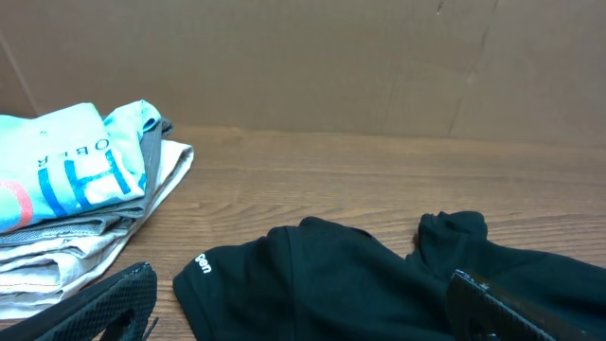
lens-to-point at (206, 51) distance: 524 millimeters
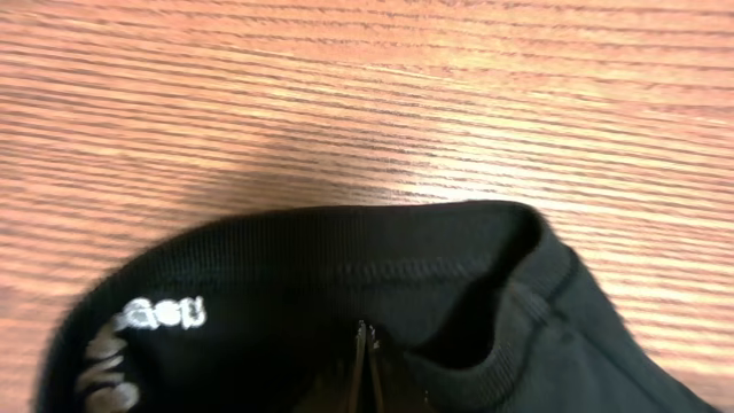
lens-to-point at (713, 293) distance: 112 millimeters
